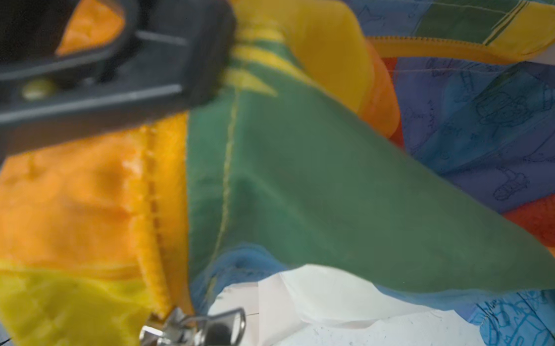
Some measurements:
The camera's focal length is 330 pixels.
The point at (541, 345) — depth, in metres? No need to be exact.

~0.20 metres

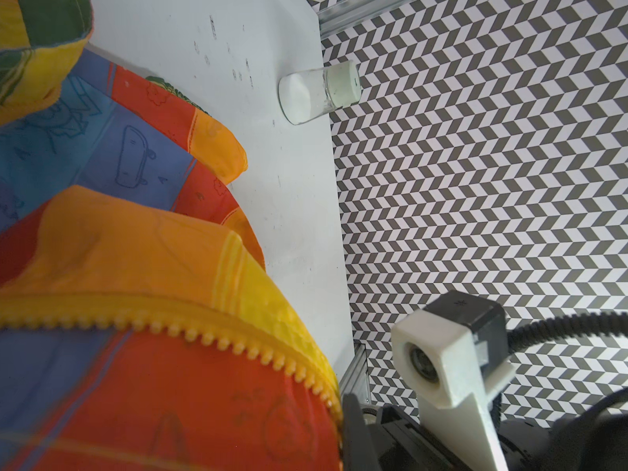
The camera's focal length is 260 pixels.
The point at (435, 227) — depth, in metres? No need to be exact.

~0.57 metres

